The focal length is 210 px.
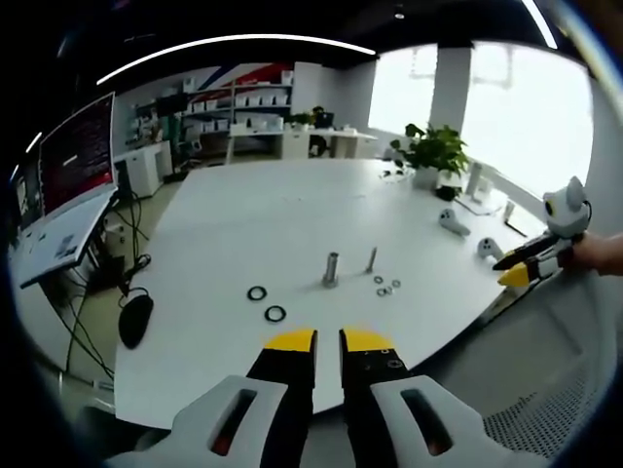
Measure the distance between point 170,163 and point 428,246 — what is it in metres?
4.073

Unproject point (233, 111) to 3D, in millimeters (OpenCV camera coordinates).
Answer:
(-2356, -3236, 4156)

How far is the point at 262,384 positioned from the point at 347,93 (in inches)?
230.23

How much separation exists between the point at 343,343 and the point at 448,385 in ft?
0.904

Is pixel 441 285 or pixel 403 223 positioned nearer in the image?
pixel 441 285

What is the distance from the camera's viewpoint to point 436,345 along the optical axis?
10.95 inches

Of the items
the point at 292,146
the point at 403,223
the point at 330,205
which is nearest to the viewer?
the point at 403,223

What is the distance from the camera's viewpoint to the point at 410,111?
2.902 metres

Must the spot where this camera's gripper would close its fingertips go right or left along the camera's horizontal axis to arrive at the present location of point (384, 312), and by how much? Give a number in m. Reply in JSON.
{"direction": "right", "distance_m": 0.106}

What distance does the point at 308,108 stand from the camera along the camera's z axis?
4.798 metres

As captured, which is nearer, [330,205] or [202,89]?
[330,205]

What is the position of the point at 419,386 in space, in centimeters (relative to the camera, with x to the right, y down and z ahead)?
(3.4, 5.4, 5.5)

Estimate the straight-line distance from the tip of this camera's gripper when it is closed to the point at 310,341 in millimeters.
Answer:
34

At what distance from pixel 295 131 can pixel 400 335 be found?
330.1 centimetres

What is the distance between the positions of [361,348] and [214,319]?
11.67 inches

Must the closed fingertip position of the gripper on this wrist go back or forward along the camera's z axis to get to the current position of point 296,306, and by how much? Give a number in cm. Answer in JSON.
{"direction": "forward", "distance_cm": 21.1}

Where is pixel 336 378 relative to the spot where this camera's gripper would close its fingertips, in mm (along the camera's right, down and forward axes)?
(17, 140, 112)

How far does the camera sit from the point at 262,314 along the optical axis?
31.3 cm

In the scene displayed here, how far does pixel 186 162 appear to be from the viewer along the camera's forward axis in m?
3.510

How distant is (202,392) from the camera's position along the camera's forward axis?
18.4 centimetres

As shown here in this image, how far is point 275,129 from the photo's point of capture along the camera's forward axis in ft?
9.670

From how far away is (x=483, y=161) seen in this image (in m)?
1.893

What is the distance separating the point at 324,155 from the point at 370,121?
1327 millimetres

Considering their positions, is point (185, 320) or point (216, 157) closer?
point (185, 320)

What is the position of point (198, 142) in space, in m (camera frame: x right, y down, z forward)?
(-2.964, -2.228, 3.756)

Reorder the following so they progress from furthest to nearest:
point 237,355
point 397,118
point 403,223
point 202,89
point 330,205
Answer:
1. point 202,89
2. point 397,118
3. point 330,205
4. point 403,223
5. point 237,355

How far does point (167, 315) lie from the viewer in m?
0.270
